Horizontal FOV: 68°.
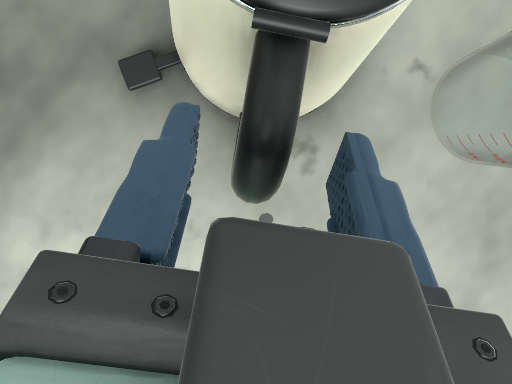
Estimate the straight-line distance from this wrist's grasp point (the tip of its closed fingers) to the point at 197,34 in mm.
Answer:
85

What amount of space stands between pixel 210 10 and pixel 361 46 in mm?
73

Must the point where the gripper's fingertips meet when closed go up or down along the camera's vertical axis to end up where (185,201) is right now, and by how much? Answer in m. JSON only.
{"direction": "down", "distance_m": 0.022}

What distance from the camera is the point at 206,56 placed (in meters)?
0.218

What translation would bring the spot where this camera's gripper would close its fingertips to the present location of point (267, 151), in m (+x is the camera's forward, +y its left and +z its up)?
(-0.005, 0.000, -0.002)

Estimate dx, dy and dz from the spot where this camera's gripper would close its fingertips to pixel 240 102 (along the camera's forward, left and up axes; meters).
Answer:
(0.113, 0.016, 0.045)

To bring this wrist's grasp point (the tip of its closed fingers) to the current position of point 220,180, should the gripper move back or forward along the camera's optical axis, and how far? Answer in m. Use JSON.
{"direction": "forward", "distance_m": 0.183}

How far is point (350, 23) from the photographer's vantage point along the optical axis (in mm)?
143

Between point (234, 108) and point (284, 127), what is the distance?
150 mm

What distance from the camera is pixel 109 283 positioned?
0.069 meters

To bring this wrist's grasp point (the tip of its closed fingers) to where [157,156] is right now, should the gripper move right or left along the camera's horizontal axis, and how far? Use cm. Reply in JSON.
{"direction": "left", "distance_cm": 3.5}

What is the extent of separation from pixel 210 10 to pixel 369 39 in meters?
0.074

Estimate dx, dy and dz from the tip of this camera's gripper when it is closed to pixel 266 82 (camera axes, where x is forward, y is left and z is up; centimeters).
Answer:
(-0.8, 0.1, 2.4)

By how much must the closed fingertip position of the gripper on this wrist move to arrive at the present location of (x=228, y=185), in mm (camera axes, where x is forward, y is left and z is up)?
(184, 30, -13)

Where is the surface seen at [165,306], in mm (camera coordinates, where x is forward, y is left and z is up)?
(67, 16, -20)

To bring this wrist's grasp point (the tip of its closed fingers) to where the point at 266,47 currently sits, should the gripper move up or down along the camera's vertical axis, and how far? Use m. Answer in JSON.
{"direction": "up", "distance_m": 0.039}

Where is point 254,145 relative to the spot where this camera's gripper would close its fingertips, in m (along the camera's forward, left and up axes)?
(-0.005, 0.005, 0.000)

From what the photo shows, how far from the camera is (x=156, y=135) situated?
333 mm

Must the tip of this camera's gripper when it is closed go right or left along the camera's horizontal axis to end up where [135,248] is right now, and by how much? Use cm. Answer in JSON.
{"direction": "left", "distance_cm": 3.2}

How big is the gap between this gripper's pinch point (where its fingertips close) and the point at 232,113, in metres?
0.169
